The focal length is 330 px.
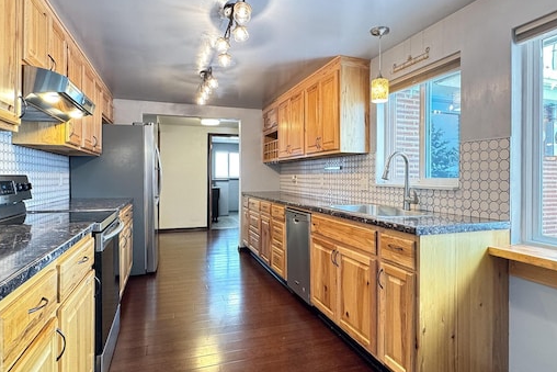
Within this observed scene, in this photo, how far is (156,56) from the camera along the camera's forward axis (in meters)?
2.98

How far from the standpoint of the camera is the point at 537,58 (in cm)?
173

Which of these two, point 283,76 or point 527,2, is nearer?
point 527,2

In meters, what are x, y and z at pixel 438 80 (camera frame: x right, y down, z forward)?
(1.18, -0.78, 2.40)

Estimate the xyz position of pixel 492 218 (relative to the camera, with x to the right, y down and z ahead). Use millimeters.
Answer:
(1218, 187, 1832)

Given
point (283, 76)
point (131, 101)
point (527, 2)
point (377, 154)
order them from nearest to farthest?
point (527, 2) → point (377, 154) → point (283, 76) → point (131, 101)

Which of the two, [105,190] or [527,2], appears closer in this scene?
[527,2]

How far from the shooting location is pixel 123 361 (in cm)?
207

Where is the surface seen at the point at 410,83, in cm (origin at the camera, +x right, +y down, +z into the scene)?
(104, -80, 256)

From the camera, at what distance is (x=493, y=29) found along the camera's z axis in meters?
1.85

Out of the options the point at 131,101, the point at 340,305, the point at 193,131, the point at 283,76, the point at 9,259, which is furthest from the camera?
the point at 193,131

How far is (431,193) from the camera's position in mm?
2314

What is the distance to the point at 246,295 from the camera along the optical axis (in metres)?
3.14

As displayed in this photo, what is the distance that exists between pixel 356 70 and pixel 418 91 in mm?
612

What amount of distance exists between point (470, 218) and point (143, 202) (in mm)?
3219

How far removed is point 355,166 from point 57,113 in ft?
7.99

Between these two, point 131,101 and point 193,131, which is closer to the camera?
point 131,101

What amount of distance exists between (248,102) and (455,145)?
3.13 m

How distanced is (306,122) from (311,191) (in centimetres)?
102

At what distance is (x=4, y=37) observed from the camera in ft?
4.88

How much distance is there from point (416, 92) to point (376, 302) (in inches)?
67.1

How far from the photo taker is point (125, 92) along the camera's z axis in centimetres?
426

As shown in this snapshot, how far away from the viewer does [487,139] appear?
188 centimetres
